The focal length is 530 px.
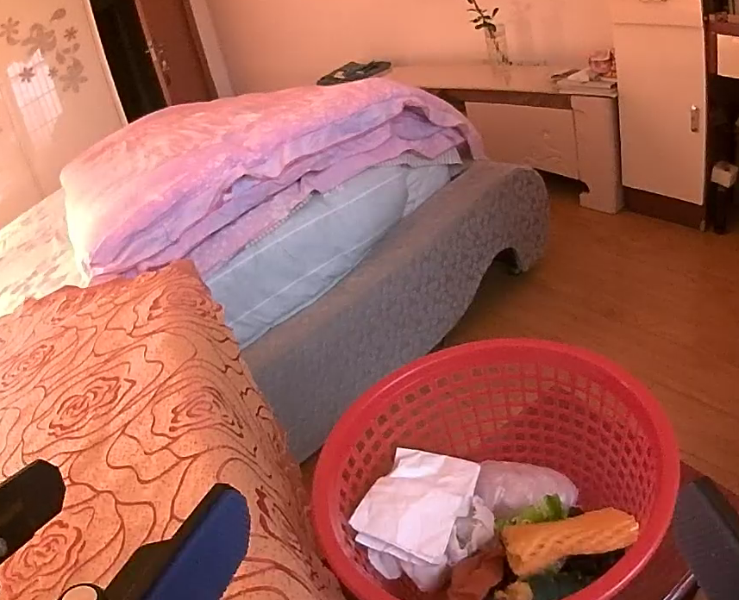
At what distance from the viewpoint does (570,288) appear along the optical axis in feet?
4.187

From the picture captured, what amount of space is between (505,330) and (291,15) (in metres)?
2.832

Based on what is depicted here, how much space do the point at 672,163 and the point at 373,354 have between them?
1.007 meters

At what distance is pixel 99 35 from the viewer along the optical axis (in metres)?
3.121

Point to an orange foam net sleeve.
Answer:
[575, 536]

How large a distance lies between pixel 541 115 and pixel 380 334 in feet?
3.164

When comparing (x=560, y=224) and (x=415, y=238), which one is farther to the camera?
(x=560, y=224)

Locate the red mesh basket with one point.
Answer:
[433,379]

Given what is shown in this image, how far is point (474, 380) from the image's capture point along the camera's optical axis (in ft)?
1.174

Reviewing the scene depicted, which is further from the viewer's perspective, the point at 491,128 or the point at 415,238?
the point at 491,128

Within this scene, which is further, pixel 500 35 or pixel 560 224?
pixel 500 35

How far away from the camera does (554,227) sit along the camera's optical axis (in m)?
1.544

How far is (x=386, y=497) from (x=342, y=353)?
2.394 feet

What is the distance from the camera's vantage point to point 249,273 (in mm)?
977

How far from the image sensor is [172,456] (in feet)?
0.910

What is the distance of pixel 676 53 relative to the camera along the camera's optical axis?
43.33 inches

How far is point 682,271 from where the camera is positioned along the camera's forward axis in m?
1.206

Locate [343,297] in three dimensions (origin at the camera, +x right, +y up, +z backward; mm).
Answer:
(-51, 5, -1035)

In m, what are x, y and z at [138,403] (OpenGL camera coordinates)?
(-0.158, -0.065, -0.331)
